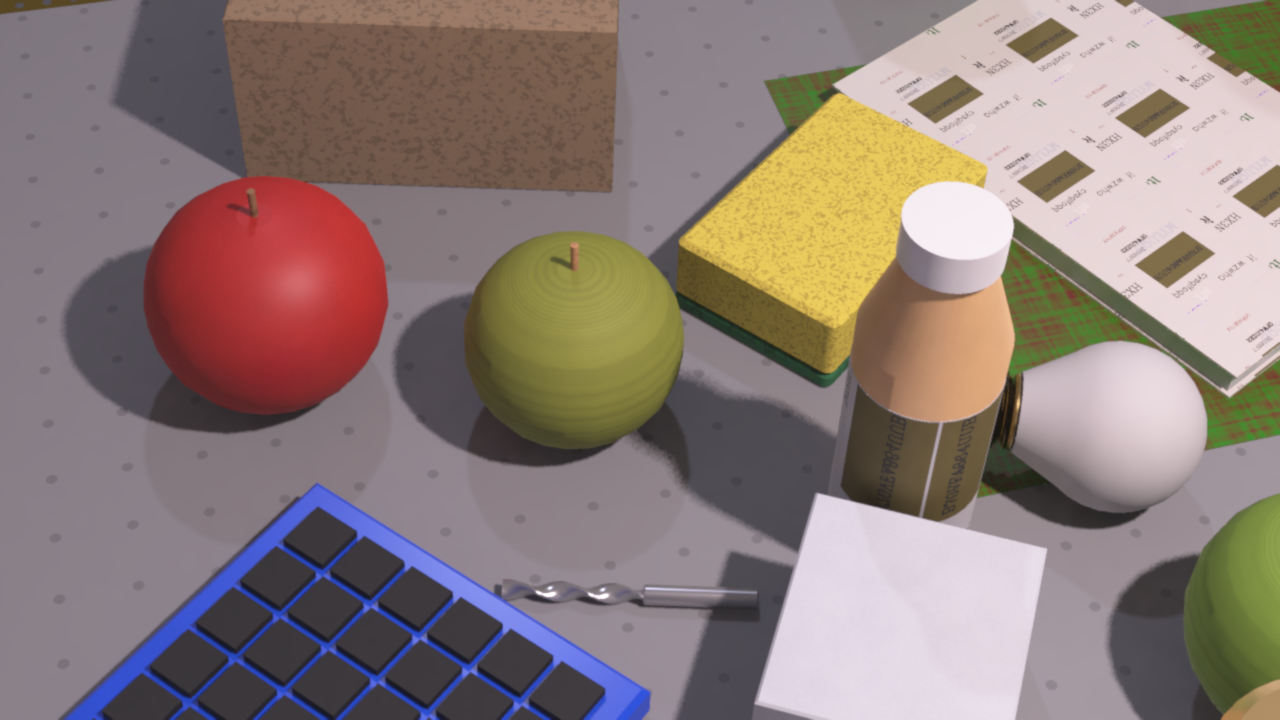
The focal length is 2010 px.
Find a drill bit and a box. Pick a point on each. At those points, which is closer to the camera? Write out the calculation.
Drill bit: at (645, 594), depth ≈ 61.9 cm
Box: at (427, 91), depth ≈ 71.2 cm
Depths: 61.9 < 71.2
Closer: drill bit
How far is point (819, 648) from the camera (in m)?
0.557
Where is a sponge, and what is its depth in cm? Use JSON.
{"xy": [811, 234], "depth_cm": 68.9}
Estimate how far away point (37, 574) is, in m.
0.625
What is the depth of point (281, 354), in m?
0.625
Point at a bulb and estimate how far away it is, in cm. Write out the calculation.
Location: (1106, 425)
Edges: (1082, 504), (1122, 341)
Span in the image = √((1122 − 1082)² + (504 − 341)²) = 168 px
Physical span ≈ 5.2 cm
Depth = focal length × physical span / span in the image = 2010 × 5.2 / 168 = 62.2 cm
